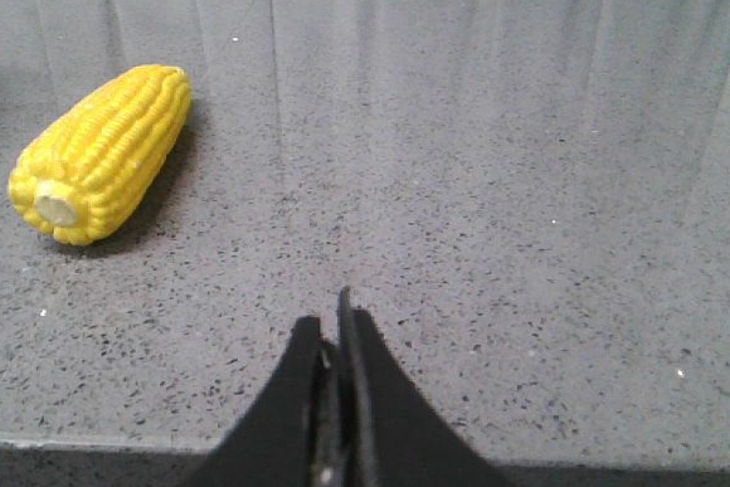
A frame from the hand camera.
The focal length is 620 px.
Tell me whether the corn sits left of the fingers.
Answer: yes
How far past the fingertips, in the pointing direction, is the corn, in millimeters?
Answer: 153 mm
